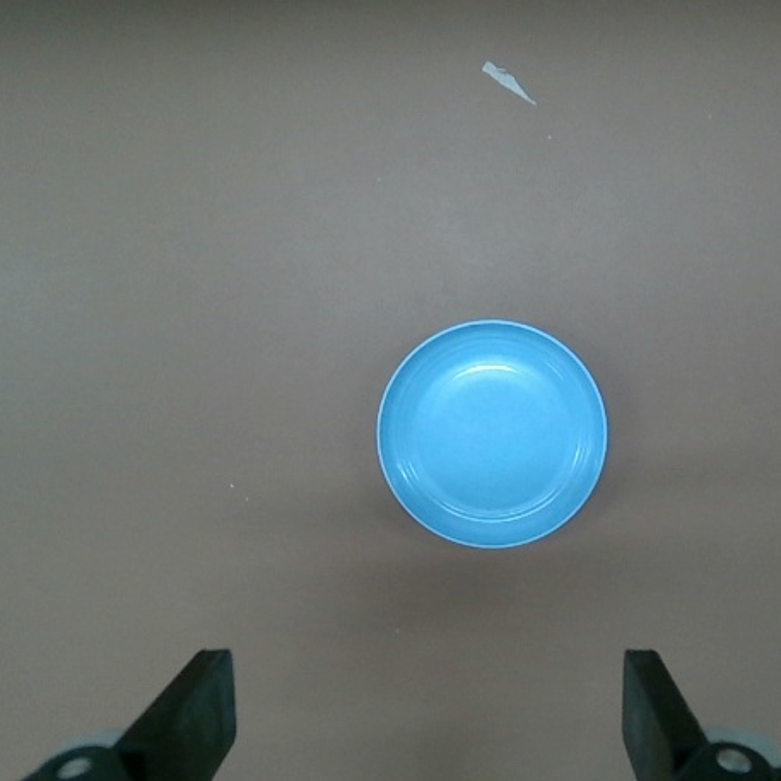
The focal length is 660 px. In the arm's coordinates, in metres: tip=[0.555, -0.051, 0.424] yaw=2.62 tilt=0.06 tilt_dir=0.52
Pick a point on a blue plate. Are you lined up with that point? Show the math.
Blue plate: pixel (491, 433)
Going straight down, the gripper lands at: (474, 418)
Error right in the picture ≈ 0.014 m
Error up in the picture ≈ -0.013 m
Picture right, in the arm's axes = (cos(yaw), sin(yaw)) = (cos(2.62), sin(2.62)) = (-0.867, 0.498)
Picture up, in the arm's axes = (-sin(yaw), cos(yaw)) = (-0.498, -0.867)
Move = error right * picture right + error up * picture up = 0.014 * (-0.867, 0.498) + (-0.013) * (-0.498, -0.867) = (-0.006, 0.018) m
Target = tip + move = (0.555, -0.051) + (-0.006, 0.018) = (0.549, -0.033) m
Distance to move = sqrt((-0.006)^2 + 0.018^2) = 0.019 m
Lined up (within 0.02 m)? 0.019 < 0.02, so yes
